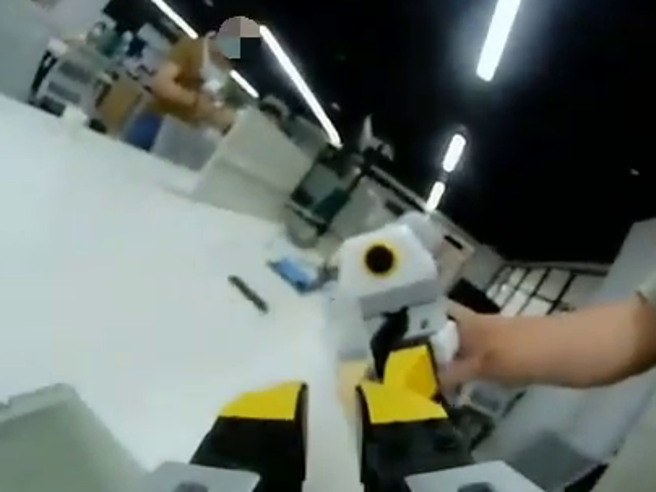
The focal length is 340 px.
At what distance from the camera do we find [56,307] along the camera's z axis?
30.0cm

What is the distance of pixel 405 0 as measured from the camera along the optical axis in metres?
2.573

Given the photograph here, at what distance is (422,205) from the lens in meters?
5.731

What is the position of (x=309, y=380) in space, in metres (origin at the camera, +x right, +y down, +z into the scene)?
(-0.033, 0.239, 0.580)

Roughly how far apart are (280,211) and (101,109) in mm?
3028

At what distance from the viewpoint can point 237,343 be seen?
1.769 ft

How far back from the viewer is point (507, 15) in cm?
152.4

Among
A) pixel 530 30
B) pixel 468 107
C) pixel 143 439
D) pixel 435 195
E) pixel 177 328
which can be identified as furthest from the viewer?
pixel 435 195

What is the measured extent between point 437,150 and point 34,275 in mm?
5203

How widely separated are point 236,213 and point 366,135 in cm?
115.1

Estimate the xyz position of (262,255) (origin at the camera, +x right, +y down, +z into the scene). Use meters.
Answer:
(-0.209, 0.031, 1.090)

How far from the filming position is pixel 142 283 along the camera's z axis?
483 millimetres

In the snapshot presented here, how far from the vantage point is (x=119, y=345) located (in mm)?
340

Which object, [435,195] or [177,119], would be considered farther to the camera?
[435,195]

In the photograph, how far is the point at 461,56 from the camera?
111.12 inches

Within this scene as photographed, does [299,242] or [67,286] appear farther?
[299,242]

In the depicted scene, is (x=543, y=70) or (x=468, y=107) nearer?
(x=543, y=70)

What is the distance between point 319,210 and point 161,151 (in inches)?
40.39

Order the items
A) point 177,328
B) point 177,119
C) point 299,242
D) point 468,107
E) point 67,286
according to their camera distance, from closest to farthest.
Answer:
point 67,286
point 177,328
point 177,119
point 299,242
point 468,107

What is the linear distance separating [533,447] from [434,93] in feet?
12.643

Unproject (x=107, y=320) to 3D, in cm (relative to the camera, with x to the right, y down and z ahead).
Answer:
(-27.1, 9.4, 35.8)

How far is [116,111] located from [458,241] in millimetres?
5715

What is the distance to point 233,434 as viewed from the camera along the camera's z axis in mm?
74
